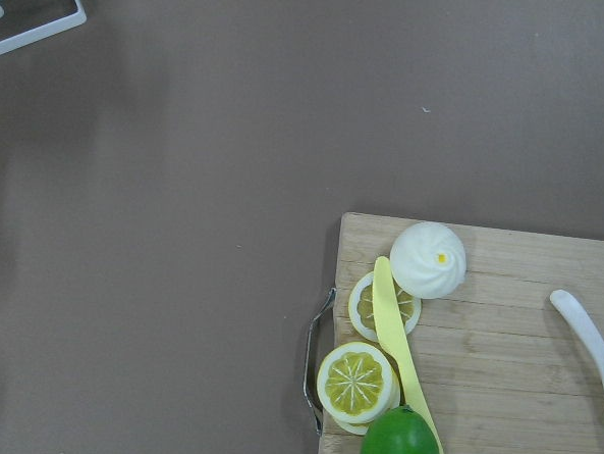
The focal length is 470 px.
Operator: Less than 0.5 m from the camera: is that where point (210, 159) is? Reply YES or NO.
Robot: YES
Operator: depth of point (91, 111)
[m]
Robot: 0.395 m
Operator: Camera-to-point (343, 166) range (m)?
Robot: 0.406 m
